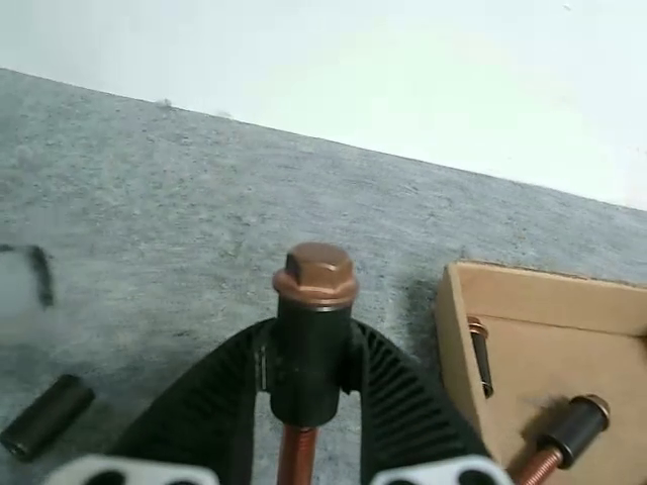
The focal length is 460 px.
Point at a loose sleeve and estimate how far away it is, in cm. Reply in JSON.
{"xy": [45, 416], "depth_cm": 18.6}
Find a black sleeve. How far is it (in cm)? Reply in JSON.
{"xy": [305, 369], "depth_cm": 11.4}
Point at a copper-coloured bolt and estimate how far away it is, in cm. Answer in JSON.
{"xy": [315, 274], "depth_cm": 11.0}
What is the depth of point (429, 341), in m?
0.27
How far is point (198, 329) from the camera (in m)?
0.25
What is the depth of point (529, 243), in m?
0.36
